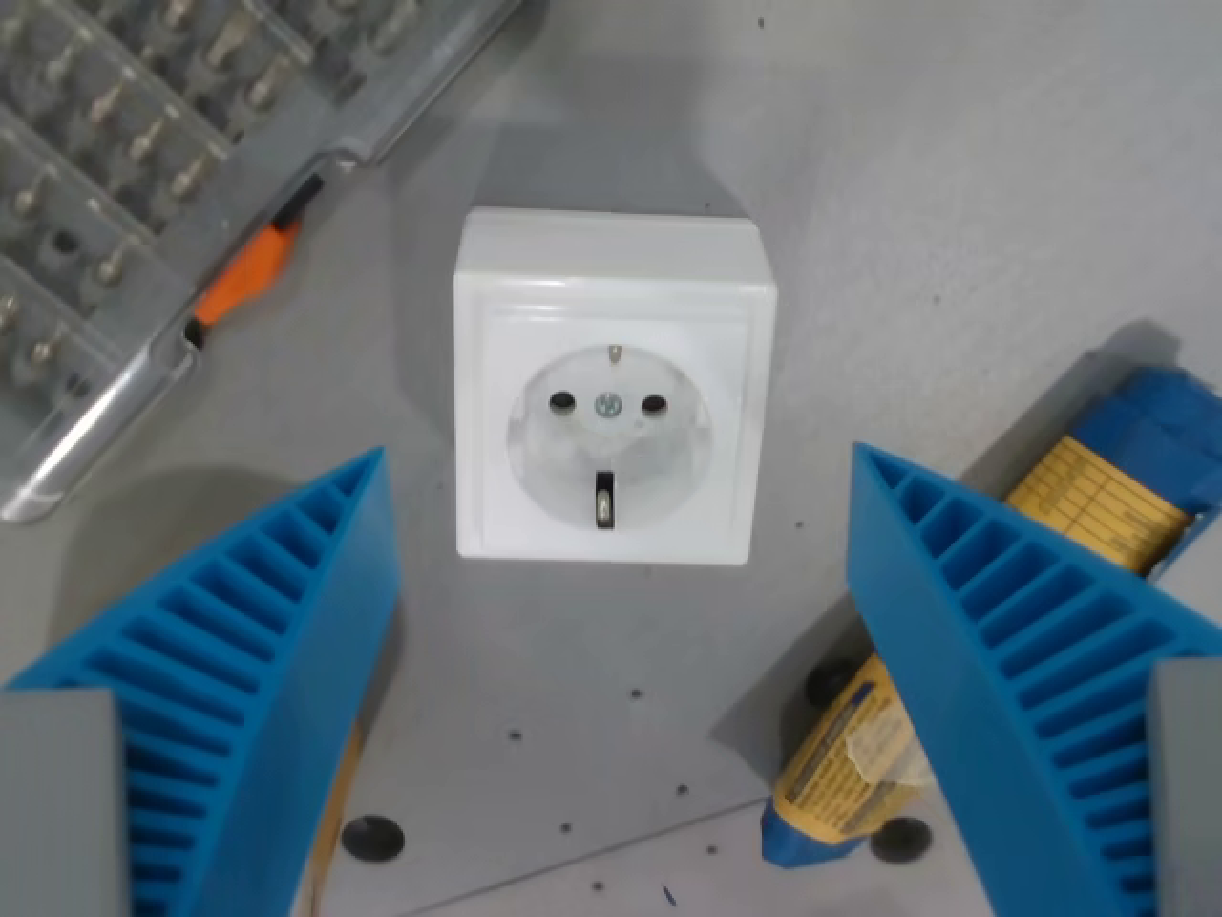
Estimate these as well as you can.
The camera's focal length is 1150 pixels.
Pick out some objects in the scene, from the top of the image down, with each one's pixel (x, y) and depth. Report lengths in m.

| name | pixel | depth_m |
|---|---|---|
| clear plastic organizer case | [144, 142] | 0.226 |
| white power socket | [611, 371] | 0.232 |
| yellow and blue bottle | [1137, 469] | 0.258 |

